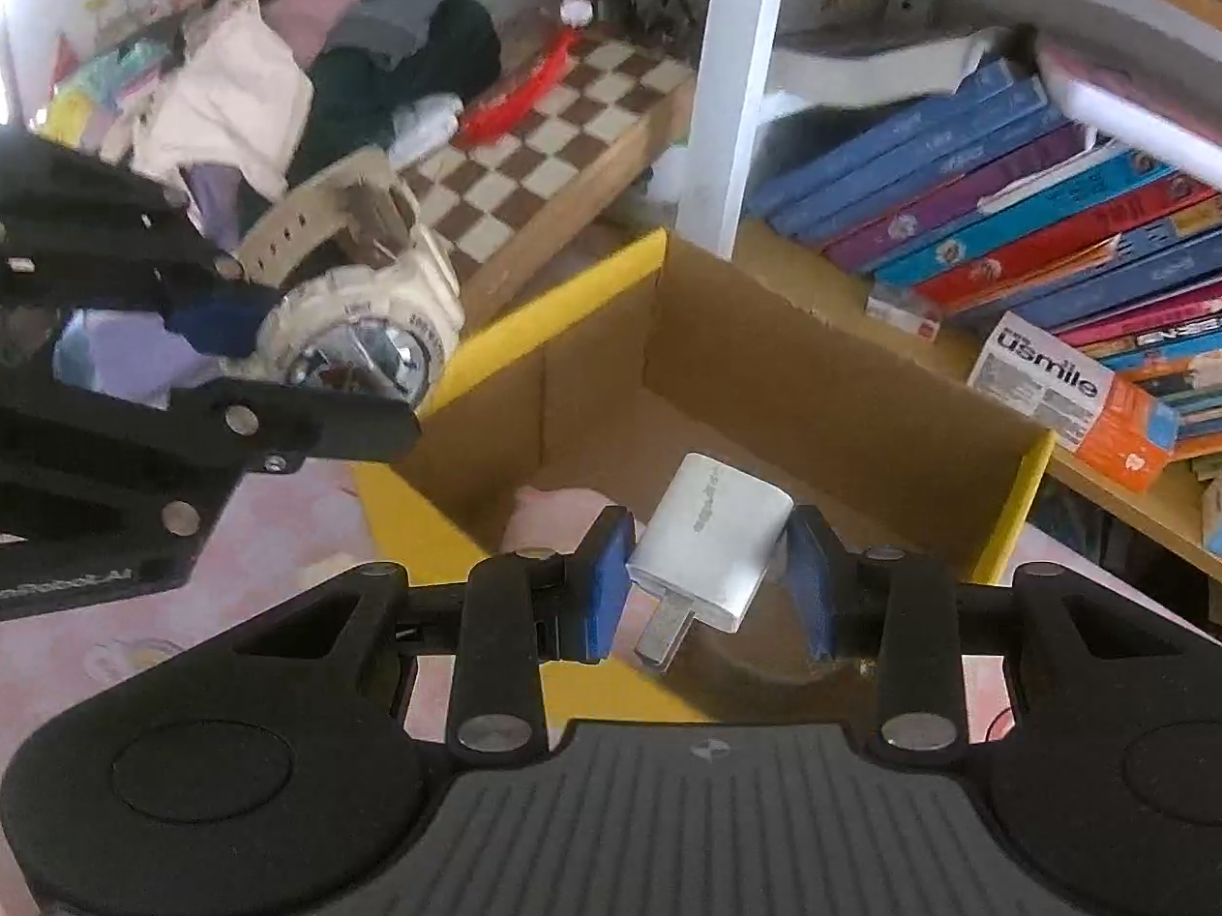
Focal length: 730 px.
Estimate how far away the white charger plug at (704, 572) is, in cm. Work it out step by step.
Physical size ≈ 2.4 cm
Endpoints: (640, 541), (753, 596)
Size in pixels = √((753 - 640)² + (596 - 541)²) = 126 px
Depth = focal length · physical size / size in pixels = 730 · 2.4 / 126 = 13.9 cm
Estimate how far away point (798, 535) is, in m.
0.128
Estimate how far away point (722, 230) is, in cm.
49.1
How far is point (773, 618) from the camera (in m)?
0.351
